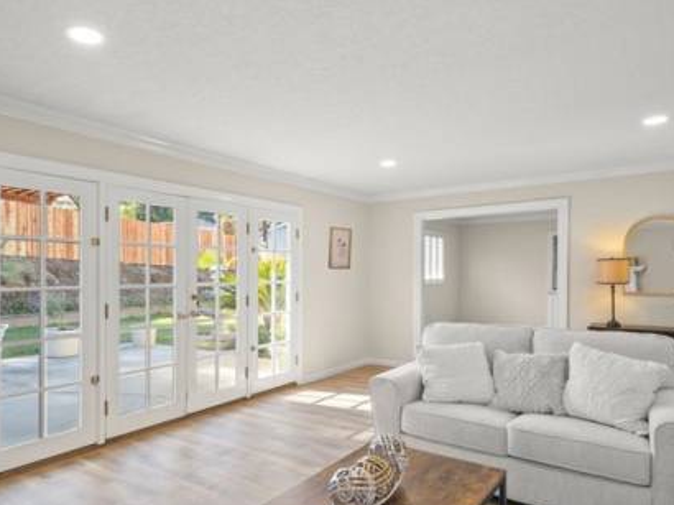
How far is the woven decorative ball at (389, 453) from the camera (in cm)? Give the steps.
Endpoints: (371, 440), (406, 463)
True size: about 16.8 cm
Apparent size = sqrt((406 - 371)^2 + (463 - 440)^2) = 42 px
Focal length: about 480 px
Depth = focal length * true size / apparent size = 480 * 16.8 / 42 = 192.0 cm
